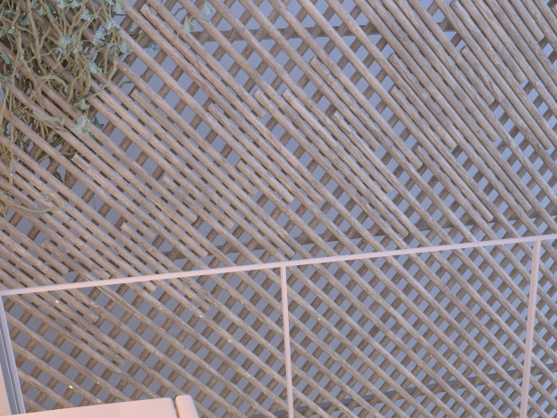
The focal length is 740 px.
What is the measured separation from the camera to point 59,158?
2905mm

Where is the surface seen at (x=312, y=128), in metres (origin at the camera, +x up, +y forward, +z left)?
(0.29, 3.23, -0.13)

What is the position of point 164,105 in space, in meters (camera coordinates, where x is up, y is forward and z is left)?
(0.36, 3.02, 0.42)

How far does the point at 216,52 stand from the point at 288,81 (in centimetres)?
29

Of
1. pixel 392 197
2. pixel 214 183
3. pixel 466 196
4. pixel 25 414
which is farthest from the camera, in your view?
pixel 392 197

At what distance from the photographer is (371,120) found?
3301 millimetres

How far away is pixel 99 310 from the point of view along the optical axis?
2970 millimetres

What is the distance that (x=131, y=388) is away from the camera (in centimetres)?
440

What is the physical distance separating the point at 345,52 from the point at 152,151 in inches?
33.4

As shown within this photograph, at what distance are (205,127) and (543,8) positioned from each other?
177 centimetres

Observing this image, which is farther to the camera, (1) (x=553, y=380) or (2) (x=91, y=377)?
(1) (x=553, y=380)

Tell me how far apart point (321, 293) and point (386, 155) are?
0.63 metres

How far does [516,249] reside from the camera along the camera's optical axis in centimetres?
364

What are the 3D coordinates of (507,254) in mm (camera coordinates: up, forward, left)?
(-213, 3562, -1055)

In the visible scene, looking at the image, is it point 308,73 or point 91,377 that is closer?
point 91,377

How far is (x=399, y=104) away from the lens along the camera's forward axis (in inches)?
132

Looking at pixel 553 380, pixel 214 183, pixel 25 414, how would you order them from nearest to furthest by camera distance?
pixel 25 414, pixel 214 183, pixel 553 380

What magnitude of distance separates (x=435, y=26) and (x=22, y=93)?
162cm

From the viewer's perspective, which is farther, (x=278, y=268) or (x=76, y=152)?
(x=278, y=268)

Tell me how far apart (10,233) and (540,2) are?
233cm

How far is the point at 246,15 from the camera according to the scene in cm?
317

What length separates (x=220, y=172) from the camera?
10.2ft

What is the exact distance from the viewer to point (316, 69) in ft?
10.5
